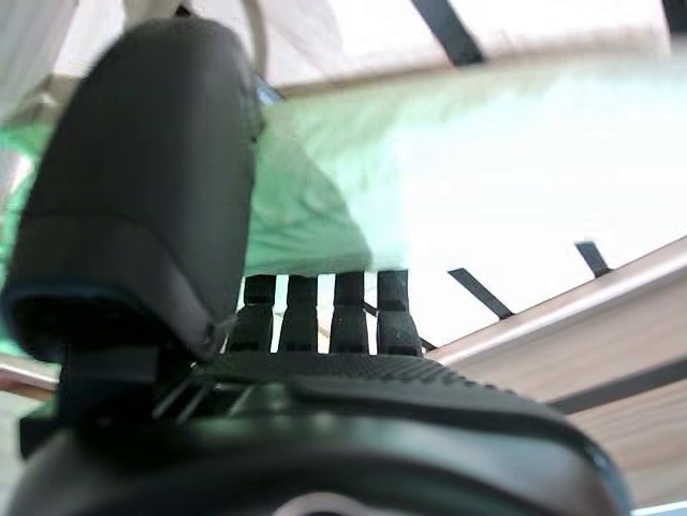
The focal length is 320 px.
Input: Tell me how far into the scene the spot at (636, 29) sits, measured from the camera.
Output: It's 14.1 cm away.
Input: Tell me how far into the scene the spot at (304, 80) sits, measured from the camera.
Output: It's 15.4 cm away.
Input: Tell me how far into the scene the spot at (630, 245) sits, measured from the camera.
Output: It's 24.3 cm away.
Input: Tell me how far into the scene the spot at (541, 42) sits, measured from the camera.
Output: It's 14.5 cm away.
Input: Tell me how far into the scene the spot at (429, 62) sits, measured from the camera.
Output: It's 15.2 cm away.
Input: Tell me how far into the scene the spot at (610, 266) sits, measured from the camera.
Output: It's 25.4 cm away.
